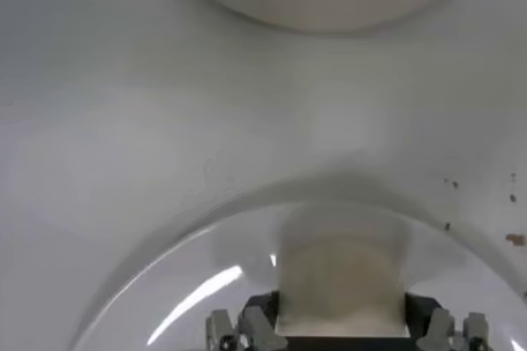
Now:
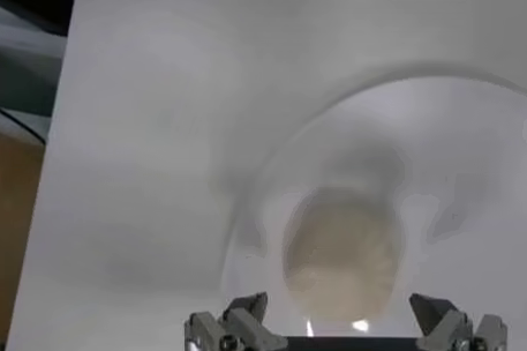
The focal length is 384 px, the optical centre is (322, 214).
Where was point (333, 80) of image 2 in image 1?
[166, 221]
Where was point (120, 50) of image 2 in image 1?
out of view
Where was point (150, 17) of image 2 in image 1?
out of view
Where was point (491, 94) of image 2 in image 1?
[341, 211]
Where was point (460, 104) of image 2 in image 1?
[308, 229]
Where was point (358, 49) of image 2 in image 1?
[190, 180]
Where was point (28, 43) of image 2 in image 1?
out of view
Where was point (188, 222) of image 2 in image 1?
out of view
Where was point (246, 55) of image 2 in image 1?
[59, 211]
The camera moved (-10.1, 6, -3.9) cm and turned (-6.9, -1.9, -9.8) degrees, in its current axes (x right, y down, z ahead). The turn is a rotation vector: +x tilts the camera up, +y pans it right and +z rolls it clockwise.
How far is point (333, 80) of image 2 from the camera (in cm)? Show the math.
In image 1: (166, 221)
Lens distortion: small
With the camera's turn undone = (166, 221) rotated by (6.9, 1.9, 9.8) degrees = (184, 149)
Shift in x = 184 - 333 = -149 px
Pixels from centre = 184 - 322 = -138 px
Depth = (focal length * move right - pixels from centre * move ahead) / shift = (384 * (-10.1) - (-138) * (-3.9)) / (-149) = (-3878.4 - 538.2) / (-149) = -4416.6 / (-149) = 29.6 cm
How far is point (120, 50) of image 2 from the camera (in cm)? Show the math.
In image 1: out of view, so can't triangulate
Depth by eye ≈ 28.3 cm
